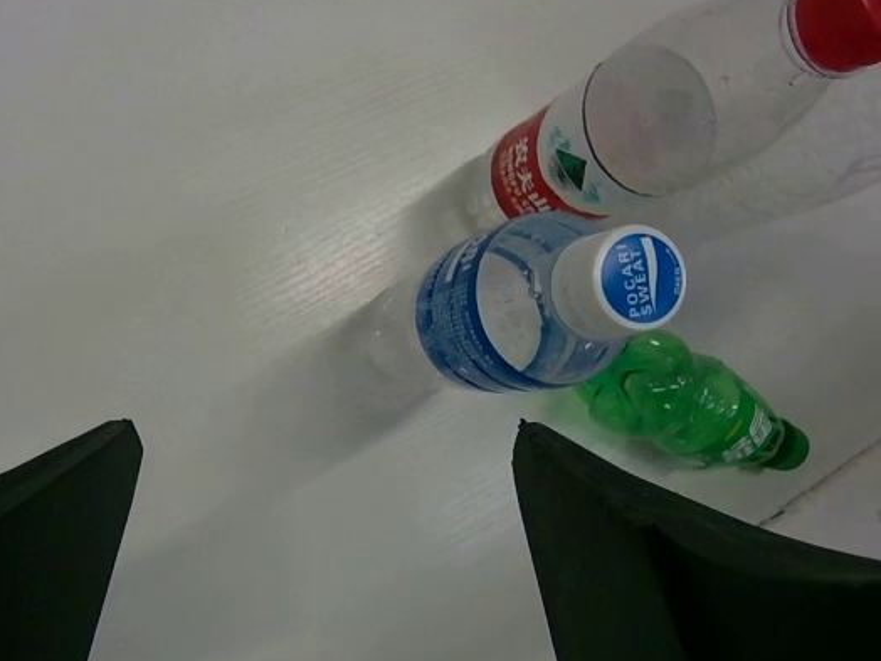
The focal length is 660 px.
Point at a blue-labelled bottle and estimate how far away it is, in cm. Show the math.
Location: (535, 303)
Endpoints: (517, 219), (535, 388)
Size in the image = sqrt((535 - 517)^2 + (388 - 219)^2) = 170 px
Real size: about 5.7 cm
Depth = focal length * real size / size in the image = 660 * 5.7 / 170 = 22.1 cm
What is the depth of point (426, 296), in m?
0.26
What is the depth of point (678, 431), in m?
0.35
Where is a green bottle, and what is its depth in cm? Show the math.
Location: (666, 396)
Endpoints: (676, 452), (720, 364)
Size in the image = sqrt((720 - 676)^2 + (452 - 364)^2) = 98 px
Real size: about 5.4 cm
Depth = focal length * real size / size in the image = 660 * 5.4 / 98 = 36.4 cm
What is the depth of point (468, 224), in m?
0.39
